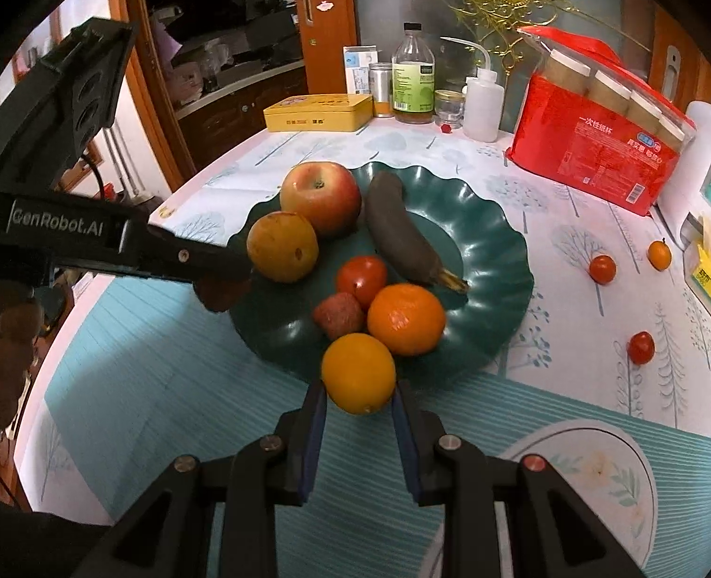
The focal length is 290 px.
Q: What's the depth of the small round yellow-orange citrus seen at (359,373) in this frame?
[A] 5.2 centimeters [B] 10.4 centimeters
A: [B]
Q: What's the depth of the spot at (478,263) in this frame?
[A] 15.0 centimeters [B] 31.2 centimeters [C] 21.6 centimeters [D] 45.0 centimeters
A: [C]
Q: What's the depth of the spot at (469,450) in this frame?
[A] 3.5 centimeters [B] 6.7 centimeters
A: [B]
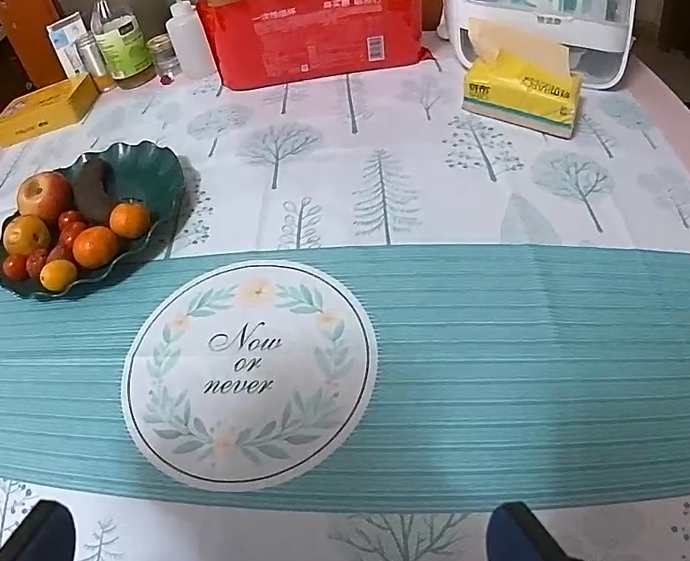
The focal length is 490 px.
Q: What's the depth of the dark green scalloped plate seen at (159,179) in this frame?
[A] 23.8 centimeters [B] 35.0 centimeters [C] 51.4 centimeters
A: [C]
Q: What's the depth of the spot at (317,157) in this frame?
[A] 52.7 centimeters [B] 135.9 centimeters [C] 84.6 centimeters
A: [A]
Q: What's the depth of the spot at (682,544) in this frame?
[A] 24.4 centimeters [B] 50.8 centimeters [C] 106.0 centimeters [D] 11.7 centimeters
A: [A]
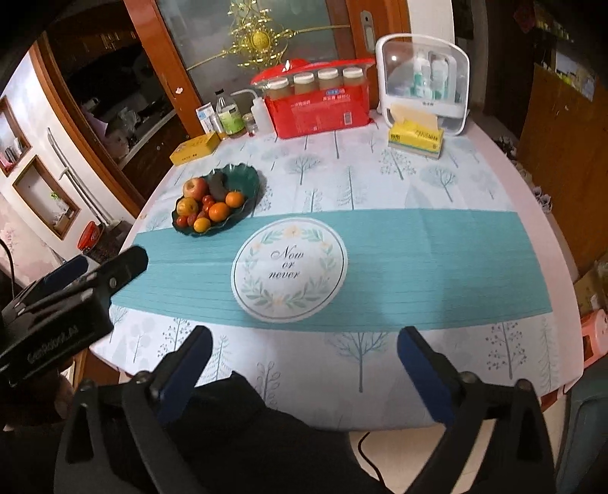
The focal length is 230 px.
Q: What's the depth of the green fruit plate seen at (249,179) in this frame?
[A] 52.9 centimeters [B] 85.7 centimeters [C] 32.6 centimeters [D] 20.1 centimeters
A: [A]
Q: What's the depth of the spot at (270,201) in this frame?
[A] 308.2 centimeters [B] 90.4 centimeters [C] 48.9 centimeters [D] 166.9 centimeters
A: [C]
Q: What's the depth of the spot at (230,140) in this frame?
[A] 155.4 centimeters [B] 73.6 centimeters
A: [B]
